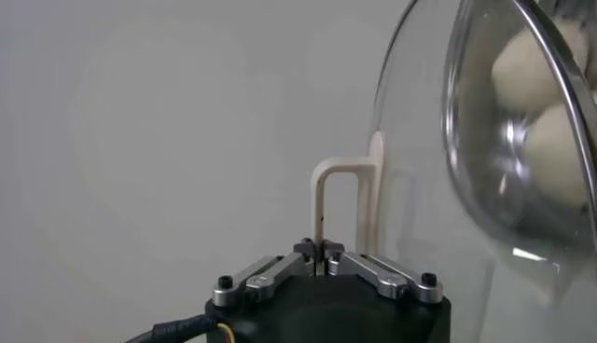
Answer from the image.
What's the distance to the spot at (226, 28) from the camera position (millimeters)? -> About 525 millimeters.
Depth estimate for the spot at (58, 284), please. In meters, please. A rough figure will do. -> Close to 0.63 meters.
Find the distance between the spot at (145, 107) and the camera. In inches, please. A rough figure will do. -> Looks like 22 inches.
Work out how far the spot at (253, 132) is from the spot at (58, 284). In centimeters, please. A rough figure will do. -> About 52 centimeters.
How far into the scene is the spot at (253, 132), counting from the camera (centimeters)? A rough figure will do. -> Depth: 56 centimeters.
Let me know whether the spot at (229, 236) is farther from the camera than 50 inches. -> No
